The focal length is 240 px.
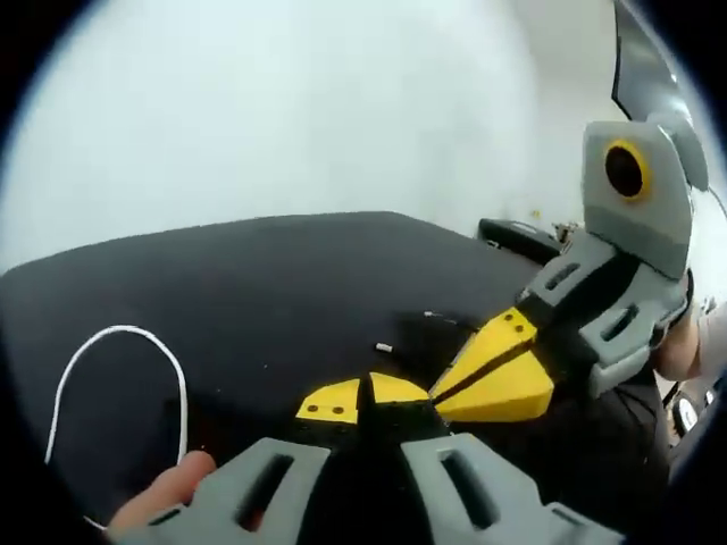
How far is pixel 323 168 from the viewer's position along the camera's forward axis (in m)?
0.463

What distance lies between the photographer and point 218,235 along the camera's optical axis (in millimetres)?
294

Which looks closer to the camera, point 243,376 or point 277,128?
point 243,376

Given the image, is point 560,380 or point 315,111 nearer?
point 560,380

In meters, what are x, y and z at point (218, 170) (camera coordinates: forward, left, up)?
(0.322, 0.254, 0.174)

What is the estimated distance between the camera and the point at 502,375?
0.077m

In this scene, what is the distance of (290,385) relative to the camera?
111mm

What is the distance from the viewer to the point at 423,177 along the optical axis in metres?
0.688

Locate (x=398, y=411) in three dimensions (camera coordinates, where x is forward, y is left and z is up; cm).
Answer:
(7.4, -1.0, -4.8)

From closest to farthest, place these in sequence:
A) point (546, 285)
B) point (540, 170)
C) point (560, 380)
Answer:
1. point (560, 380)
2. point (546, 285)
3. point (540, 170)

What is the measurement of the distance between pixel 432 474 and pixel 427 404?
0.117 feet

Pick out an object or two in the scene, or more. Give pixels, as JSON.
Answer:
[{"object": "dark monitor", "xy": [652, 68]}]

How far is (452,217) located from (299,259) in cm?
79.2

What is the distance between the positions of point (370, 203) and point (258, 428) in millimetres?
573

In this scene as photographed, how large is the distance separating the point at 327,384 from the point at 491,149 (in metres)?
1.192

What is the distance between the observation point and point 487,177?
0.997 meters

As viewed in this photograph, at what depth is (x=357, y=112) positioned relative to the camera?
448mm

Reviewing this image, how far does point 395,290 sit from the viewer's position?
0.763ft
